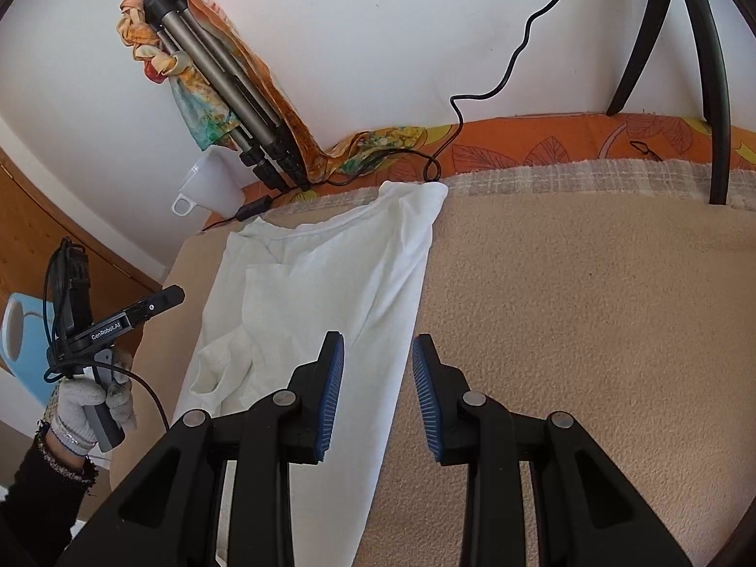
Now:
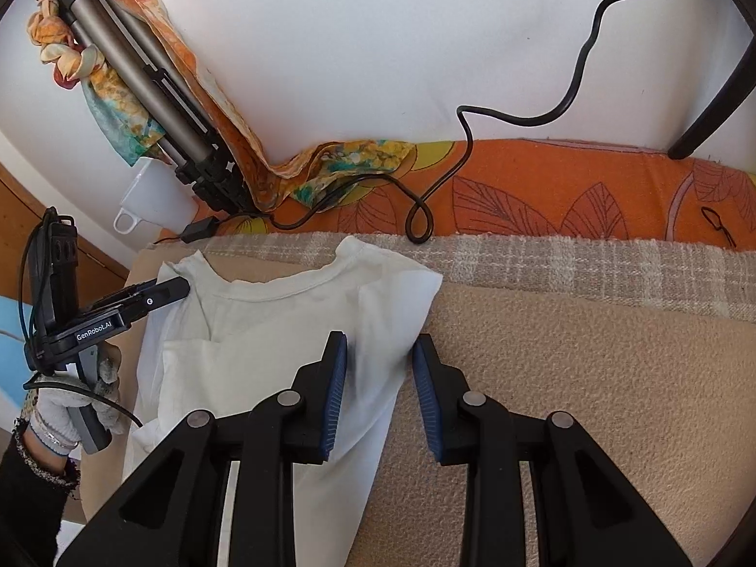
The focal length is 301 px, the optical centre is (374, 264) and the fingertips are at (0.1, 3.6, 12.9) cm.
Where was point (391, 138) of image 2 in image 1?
[409, 125]
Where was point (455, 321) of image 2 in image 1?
[458, 214]
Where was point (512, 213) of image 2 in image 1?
[491, 160]
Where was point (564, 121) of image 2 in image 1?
[525, 102]
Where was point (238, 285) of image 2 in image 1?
[301, 227]
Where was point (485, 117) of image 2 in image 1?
[467, 100]
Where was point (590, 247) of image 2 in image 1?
[542, 169]
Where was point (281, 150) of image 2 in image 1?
[326, 142]
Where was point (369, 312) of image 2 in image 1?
[406, 209]
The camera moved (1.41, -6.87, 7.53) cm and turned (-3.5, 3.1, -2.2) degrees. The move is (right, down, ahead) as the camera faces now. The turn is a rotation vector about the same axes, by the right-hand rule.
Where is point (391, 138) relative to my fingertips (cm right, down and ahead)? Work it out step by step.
Match in image 1: (409, 125)
Lens distortion: too large to triangulate
Depth ≈ 20.8 cm
Right of the camera ≈ 1.3 cm
Down from the camera ≈ -9.3 cm
Offset = (right, down, depth) − fingertips = (1.3, -9.3, 20.8) − (0.1, 3.6, 12.9) = (1.2, -12.9, 7.9) cm
If I closed now, would that point be between the fingertips? no
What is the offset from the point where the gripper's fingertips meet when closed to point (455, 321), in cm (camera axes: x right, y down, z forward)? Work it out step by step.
Match in image 1: (458, 214)
Lens distortion: small
Corrected for the turn = (458, 214) rotated by (3.5, -3.1, 2.2) degrees = (444, 199)
Disparity in y = 199 − 321 = -122 px
Pixels from centre = 199 − 264 = -65 px
Depth = (focal length × move down − pixels from centre × move ahead) ÷ disparity = (301 × (-6.87) − (-65) × 7.53) ÷ (-122) = (-2067.87 − (-489.45)) ÷ (-122) = -1578.42 ÷ (-122) = 12.9 cm
Right of the camera ≈ 3.7 cm
Down from the camera ≈ 2.6 cm
Offset = (right, down, depth) − fingertips = (3.7, 2.6, 12.9) − (0.1, 3.6, 12.9) = (3.6, -1.0, 0.0) cm
If I closed now, would that point be between the fingertips? maybe
